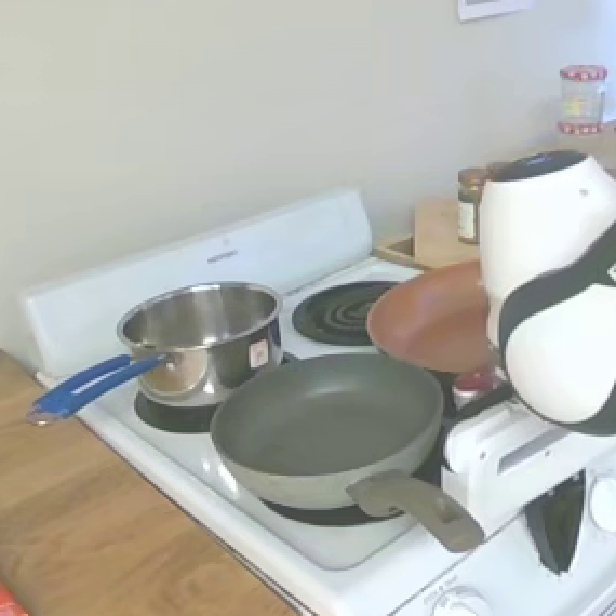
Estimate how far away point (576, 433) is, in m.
0.646
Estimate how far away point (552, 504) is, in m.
0.663
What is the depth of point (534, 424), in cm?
61.7
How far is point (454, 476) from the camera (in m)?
0.604
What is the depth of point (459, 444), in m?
0.598
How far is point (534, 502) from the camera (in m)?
0.667
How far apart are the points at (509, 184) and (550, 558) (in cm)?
33.0
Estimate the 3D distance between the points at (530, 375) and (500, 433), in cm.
14.0
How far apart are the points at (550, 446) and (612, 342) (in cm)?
21.7
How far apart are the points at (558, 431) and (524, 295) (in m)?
0.202
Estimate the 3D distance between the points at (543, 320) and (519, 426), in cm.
17.2
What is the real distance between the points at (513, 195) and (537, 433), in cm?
18.6
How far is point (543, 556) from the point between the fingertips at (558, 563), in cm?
1.5
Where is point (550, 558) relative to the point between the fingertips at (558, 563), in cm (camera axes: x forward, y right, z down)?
-1.2, -1.0, -0.8
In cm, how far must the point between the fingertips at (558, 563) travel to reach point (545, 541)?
3.6
